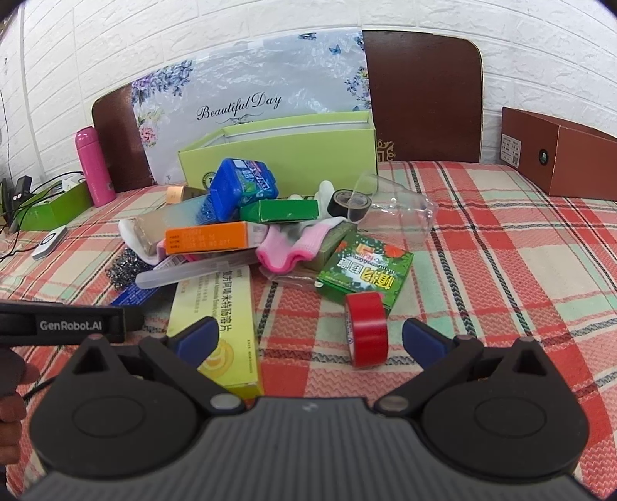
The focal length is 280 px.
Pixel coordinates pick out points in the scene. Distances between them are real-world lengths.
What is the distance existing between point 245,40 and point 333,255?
0.47m

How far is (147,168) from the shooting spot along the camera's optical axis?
0.57 meters

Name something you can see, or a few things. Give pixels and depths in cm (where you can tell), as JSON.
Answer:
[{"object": "green patterned box", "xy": [366, 273], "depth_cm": 21.6}, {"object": "brown box", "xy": [558, 153]}, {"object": "clear plastic cup", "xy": [393, 212]}, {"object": "black tape roll", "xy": [343, 202], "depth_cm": 29.2}, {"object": "red tape roll", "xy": [366, 328], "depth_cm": 15.0}]

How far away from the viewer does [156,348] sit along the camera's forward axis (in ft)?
0.25

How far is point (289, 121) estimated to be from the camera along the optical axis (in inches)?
18.77

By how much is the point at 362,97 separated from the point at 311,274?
361mm

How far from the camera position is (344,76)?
16.77 inches

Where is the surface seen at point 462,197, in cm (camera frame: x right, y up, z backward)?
(20.7, 7.0, -34.3)

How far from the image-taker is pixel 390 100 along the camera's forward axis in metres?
0.44

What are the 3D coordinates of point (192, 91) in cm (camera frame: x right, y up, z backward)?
(-22.8, 30.9, -46.6)

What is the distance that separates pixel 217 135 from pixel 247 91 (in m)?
0.10

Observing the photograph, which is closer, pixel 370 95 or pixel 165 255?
pixel 165 255

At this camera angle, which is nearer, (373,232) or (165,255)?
(165,255)

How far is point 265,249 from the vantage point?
233 mm

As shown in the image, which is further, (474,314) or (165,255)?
(165,255)

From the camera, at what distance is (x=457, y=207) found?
324 millimetres

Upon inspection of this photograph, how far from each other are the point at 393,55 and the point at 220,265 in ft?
1.44

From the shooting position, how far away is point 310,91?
0.45 metres
